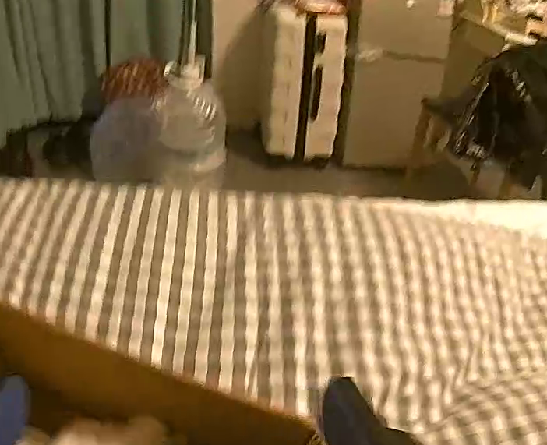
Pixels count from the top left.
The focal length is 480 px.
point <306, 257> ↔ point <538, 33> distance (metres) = 1.97
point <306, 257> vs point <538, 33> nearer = point <306, 257>
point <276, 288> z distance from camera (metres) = 0.38
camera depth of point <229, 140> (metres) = 2.06
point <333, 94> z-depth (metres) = 1.77
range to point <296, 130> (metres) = 1.84
